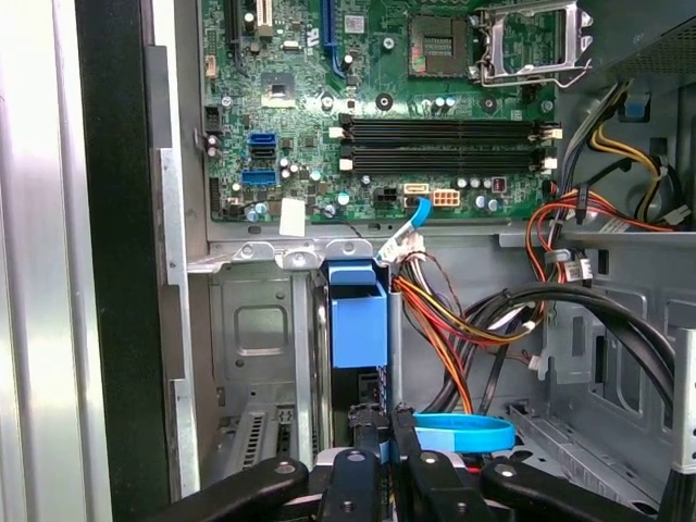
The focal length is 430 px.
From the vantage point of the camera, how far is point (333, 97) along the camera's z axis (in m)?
0.30

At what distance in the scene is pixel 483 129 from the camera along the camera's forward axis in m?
0.30

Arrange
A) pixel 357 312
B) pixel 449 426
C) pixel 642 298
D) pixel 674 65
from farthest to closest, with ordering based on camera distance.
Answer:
pixel 674 65
pixel 642 298
pixel 449 426
pixel 357 312

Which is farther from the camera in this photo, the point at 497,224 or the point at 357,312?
the point at 497,224

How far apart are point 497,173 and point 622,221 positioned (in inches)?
3.44

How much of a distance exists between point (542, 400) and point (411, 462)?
27.4 centimetres

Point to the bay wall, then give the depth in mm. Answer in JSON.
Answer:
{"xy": [255, 326], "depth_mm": 317}

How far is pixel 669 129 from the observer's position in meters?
0.34

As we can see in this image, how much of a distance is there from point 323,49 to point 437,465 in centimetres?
27.4

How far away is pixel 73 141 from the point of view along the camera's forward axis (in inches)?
11.58

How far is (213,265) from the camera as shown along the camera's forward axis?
161 millimetres

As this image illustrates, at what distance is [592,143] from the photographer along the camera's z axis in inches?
11.58

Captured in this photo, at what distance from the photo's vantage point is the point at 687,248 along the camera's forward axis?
0.692ft

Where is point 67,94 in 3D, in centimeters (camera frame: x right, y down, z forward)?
(-19.2, -11.8, 29.2)

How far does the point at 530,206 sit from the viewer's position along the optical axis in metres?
0.32

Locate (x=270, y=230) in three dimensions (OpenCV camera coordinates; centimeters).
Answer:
(-5.4, -2.5, 30.2)

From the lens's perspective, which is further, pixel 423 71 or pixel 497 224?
pixel 497 224

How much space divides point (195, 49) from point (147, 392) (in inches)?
9.12
